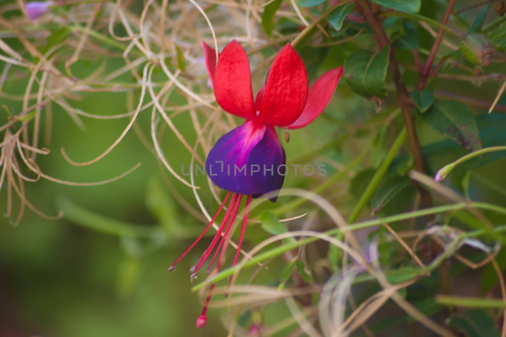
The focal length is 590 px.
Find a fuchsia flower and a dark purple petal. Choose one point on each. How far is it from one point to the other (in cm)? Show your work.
Fuchsia flower: at (255, 137), depth ≈ 22.2 cm
Dark purple petal: at (248, 161), depth ≈ 21.6 cm
Offset in the image plane ≈ 0.9 cm
Depth offset = 22.2 − 21.6 = 0.6 cm
Straight-line distance = √(offset in the image plane² + depth offset²) = √(0.9² + 0.6²) = 1.1 cm
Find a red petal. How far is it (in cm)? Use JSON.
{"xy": [285, 89], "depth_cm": 21.0}
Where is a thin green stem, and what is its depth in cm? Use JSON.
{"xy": [377, 177], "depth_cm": 26.5}
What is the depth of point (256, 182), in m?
0.21
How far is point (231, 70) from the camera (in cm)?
21.1
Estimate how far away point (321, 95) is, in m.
0.23
